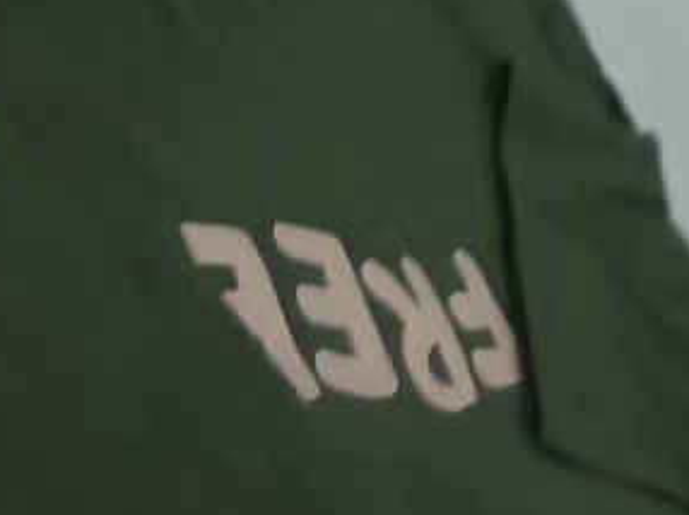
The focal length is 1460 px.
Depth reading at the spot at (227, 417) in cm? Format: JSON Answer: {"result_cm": 34.9}
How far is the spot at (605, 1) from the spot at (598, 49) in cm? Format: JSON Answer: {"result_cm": 5.4}
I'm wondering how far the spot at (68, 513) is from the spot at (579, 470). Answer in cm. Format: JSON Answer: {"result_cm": 21.4}
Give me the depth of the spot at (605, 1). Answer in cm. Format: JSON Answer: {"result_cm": 73.8}
